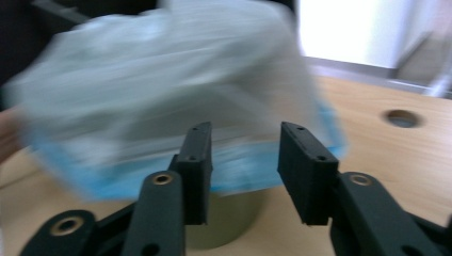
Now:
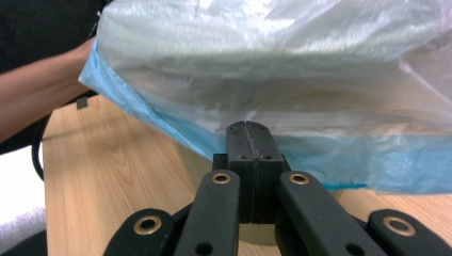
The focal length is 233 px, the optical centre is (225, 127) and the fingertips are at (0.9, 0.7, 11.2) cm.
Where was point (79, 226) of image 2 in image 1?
out of view
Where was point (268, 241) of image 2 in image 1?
[214, 243]
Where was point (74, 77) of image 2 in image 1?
[14, 133]
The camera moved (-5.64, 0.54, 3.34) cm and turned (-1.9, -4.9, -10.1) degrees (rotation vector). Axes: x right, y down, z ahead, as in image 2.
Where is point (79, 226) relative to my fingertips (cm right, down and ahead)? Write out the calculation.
Match in image 1: out of view, so can't triangulate
Depth by eye ≈ 25.6 cm
Right of the camera ≈ -16.3 cm
Down from the camera ≈ 11.0 cm
Offset = (right, down, depth) - fingertips = (-16.3, 11.0, 25.6) - (0.9, 0.7, 11.2) = (-17.2, 10.3, 14.4) cm
Is that point where the fingertips would close? no
